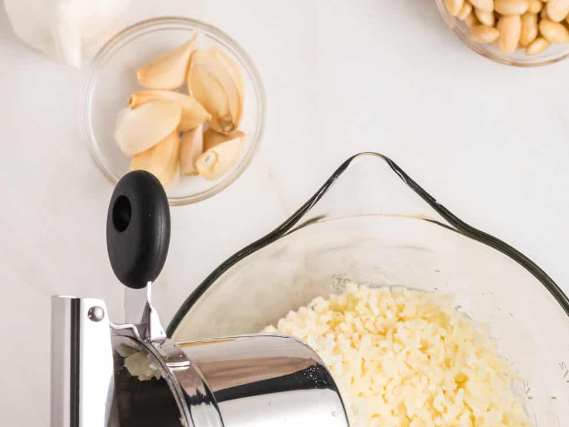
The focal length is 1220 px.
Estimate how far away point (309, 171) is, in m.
0.65
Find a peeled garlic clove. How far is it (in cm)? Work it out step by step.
Pixel: (216, 88)
Edges: (203, 49), (232, 131)
Span in the image = √((232 - 203)² + (131 - 49)²) = 87 px
Actual span ≈ 4.5 cm
Depth = focal length · actual span / span in the image = 1220 · 4.5 / 87 = 63.1 cm
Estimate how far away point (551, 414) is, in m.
0.59
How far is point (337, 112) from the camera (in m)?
0.65
